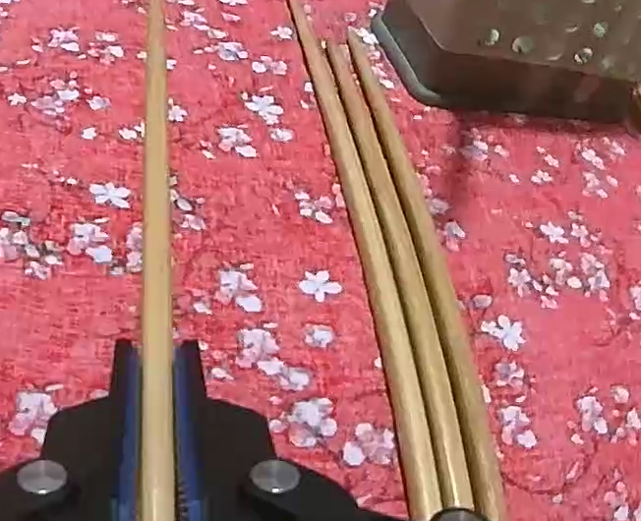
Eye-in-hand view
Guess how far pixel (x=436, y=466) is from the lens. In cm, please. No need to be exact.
That's 14 cm.
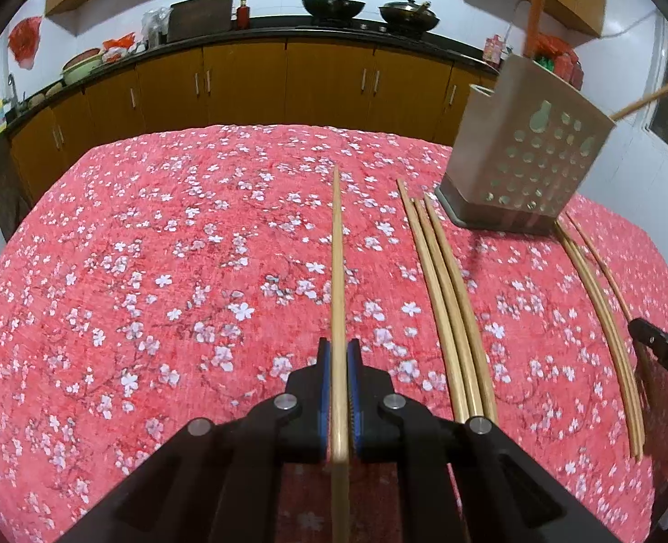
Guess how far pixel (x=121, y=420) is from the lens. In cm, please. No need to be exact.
That's 9 cm.
